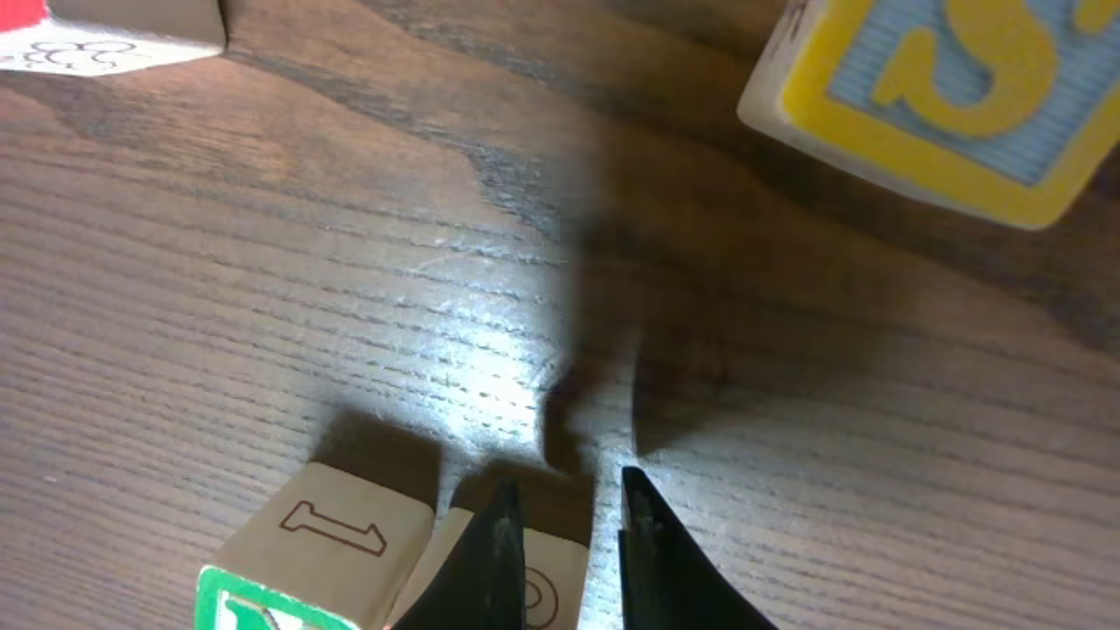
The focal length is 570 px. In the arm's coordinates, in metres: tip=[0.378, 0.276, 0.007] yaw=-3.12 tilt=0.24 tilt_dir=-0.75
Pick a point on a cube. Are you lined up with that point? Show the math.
Cube: at (947, 97)
Spot straight below the gripper: (567, 474)
Gap right in the image: about 0.041 m
Gap up in the image: about 0.064 m
Image right, in the arm's axes = (cos(yaw), sin(yaw)) = (cos(-3.12), sin(-3.12)) = (-1.000, -0.022)
Image up, in the arm's axes = (-sin(yaw), cos(yaw)) = (0.022, -1.000)
Move = gap right * image right + gap up * image up = 0.041 * (-1.000, -0.022) + 0.064 * (0.022, -1.000) = (-0.040, -0.065) m
Target = tip + move = (0.378, 0.276) + (-0.040, -0.065) = (0.338, 0.211) m
Length of the move = sqrt((-0.040)^2 + (-0.065)^2) = 0.076 m
Lined up (within 0.02 m)? 0.076 >= 0.02, so no
